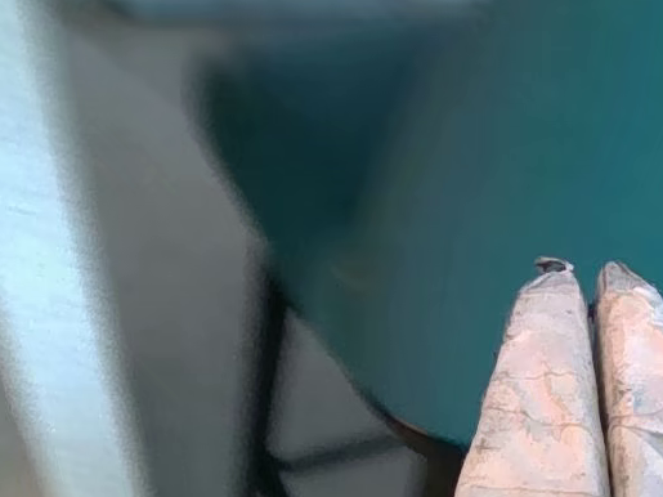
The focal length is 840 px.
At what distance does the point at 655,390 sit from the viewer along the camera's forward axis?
98 mm

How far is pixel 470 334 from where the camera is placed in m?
0.371

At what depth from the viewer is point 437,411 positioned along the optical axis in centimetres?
41.8

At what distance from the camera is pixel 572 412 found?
9.9cm

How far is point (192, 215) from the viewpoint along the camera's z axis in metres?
1.574

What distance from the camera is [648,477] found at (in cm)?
8.6

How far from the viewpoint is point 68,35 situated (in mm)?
2037
